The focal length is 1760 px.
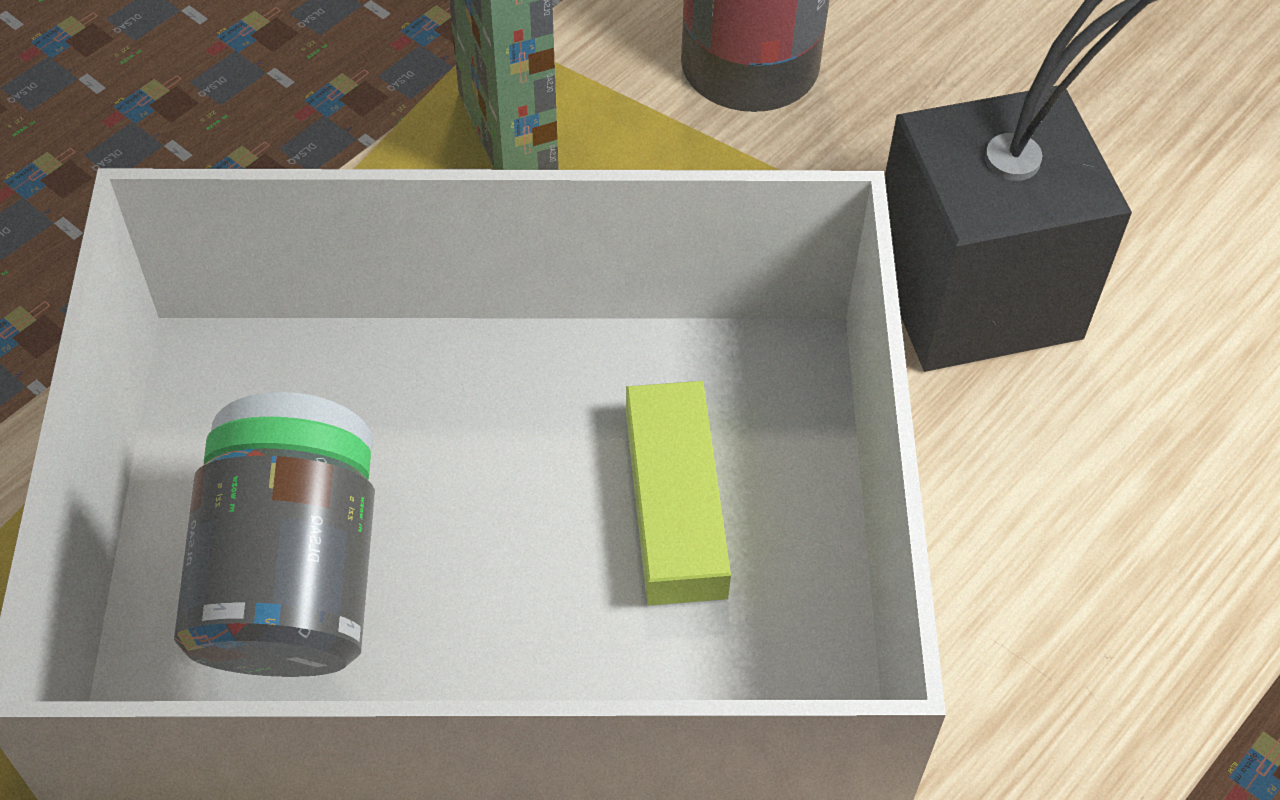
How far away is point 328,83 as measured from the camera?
7.614ft

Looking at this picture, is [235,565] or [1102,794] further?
[1102,794]

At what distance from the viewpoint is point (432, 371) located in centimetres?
96.9

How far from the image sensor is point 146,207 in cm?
90.9

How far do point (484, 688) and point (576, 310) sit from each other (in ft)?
0.756

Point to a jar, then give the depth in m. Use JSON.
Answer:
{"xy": [277, 549], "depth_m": 0.742}

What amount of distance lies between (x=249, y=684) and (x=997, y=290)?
43.3cm

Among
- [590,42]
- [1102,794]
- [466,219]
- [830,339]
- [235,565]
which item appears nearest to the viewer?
[235,565]

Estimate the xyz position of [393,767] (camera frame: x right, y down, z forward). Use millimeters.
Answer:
(-108, 161, 774)

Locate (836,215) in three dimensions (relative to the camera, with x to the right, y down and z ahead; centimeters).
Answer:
(10.3, -9.6, 91.9)

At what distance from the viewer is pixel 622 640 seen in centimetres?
87.9

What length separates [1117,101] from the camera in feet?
3.599

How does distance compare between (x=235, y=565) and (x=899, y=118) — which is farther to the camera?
(x=899, y=118)

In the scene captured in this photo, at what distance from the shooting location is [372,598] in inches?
35.05

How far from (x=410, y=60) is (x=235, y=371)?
4.754 feet

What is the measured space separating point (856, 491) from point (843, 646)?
0.300 ft

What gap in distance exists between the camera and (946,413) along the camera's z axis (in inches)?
37.94

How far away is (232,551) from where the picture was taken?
742 mm
